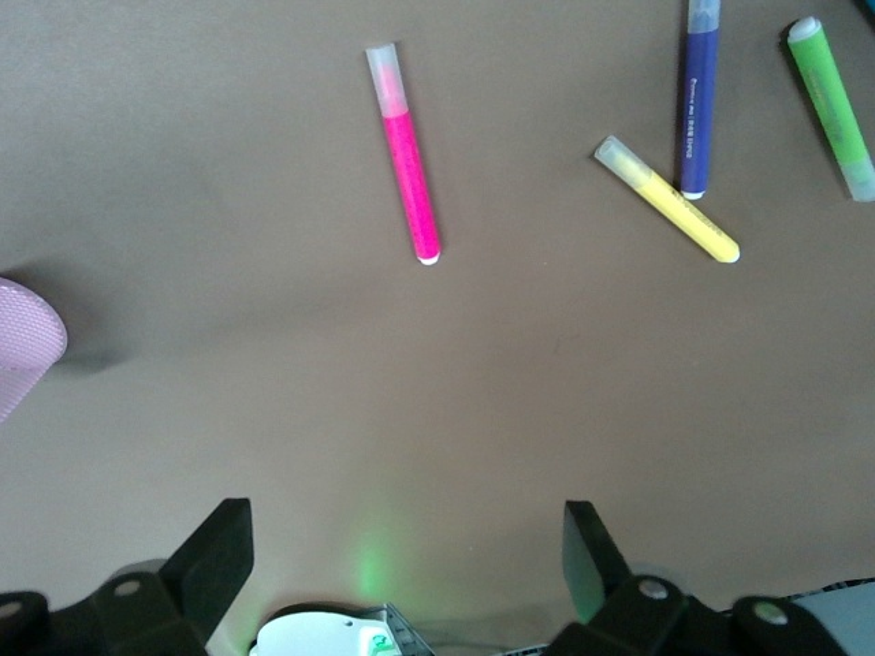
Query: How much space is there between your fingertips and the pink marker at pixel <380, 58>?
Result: 24.5 centimetres
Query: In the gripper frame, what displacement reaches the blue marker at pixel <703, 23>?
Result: right 14.8 centimetres, then up 21.5 centimetres, then forward 13.1 centimetres
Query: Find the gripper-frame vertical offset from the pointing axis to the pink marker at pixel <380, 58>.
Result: up 20.0 centimetres
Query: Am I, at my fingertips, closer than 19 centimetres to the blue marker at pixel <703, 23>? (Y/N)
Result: N
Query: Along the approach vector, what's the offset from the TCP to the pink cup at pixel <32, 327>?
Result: 19.0 centimetres
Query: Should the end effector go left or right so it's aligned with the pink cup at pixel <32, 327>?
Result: left
